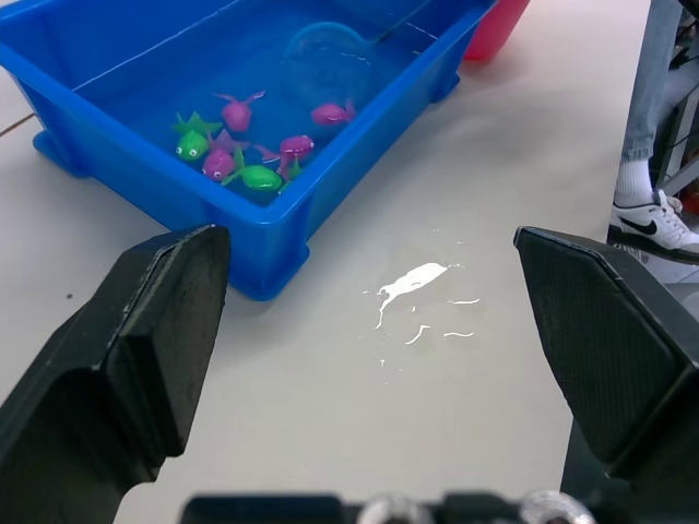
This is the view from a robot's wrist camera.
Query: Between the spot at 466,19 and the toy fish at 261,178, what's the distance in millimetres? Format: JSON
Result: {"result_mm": 172}
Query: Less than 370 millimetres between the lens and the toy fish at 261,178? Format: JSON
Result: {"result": true}
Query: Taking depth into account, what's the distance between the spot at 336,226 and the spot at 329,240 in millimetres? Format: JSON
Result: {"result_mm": 13}
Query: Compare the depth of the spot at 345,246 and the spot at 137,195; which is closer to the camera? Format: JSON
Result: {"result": "spot at 137,195"}
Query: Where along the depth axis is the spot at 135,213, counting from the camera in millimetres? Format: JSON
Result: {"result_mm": 256}
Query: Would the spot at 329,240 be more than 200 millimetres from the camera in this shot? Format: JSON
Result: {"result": true}
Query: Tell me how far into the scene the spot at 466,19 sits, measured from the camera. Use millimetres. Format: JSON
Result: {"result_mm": 281}
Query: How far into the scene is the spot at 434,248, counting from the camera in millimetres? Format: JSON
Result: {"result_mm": 298}
